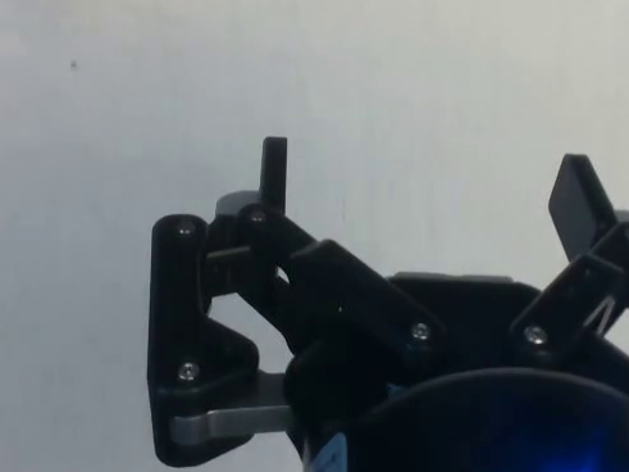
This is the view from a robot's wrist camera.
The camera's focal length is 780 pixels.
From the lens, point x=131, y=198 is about 51.3 cm away.
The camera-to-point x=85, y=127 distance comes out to 49.3 cm.
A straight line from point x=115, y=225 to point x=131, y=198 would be 2.2 cm long.
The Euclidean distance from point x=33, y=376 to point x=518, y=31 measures 40.6 cm.
